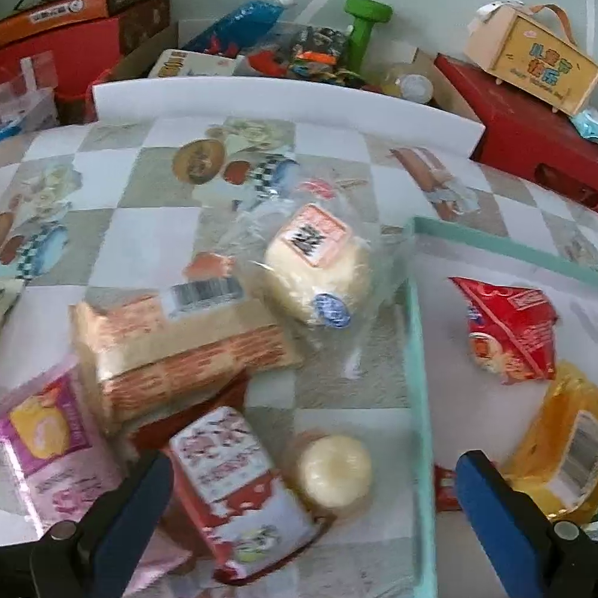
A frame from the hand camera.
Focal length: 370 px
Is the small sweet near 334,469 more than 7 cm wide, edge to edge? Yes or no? No
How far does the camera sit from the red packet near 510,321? ~16.3 cm
